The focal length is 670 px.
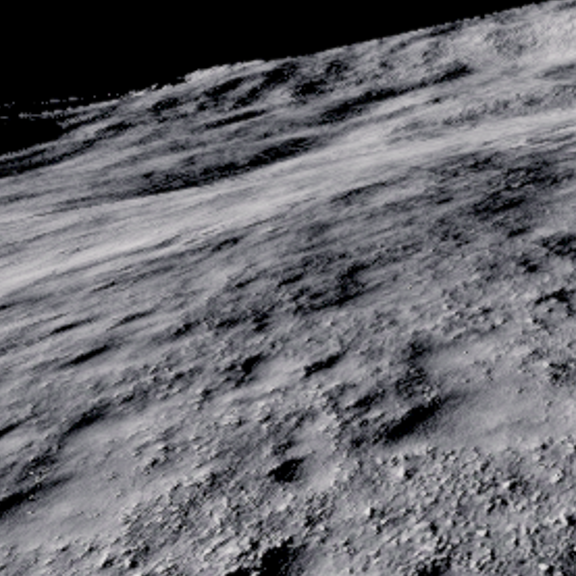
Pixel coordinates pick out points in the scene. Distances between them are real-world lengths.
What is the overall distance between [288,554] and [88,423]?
12.6 ft

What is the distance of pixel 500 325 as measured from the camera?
823 centimetres

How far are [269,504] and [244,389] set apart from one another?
249 centimetres

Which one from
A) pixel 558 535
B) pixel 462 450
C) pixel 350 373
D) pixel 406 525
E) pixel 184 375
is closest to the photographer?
pixel 558 535

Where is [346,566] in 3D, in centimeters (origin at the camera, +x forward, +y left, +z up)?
(451, -41, -198)

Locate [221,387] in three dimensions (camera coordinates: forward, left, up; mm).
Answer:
(8010, 824, -1250)

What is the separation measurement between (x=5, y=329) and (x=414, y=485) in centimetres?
973

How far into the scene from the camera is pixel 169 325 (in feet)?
35.7

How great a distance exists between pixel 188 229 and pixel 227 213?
2.04 meters

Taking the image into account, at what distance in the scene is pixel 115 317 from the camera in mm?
11947

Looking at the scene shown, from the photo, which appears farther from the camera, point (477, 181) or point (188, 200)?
point (188, 200)

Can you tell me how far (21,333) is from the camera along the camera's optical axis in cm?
1205

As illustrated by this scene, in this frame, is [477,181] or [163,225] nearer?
[477,181]

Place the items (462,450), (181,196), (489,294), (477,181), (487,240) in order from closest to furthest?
(462,450)
(489,294)
(487,240)
(477,181)
(181,196)

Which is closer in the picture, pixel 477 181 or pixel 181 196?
pixel 477 181

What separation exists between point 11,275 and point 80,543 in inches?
544

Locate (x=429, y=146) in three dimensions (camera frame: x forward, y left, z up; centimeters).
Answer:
(3180, -641, 624)

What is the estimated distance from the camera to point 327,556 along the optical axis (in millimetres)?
4651

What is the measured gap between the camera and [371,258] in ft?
40.8

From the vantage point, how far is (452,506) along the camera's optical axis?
4957 millimetres

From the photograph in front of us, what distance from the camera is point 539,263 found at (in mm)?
10284

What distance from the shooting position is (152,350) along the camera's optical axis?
983cm

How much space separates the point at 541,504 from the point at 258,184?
25.2 meters
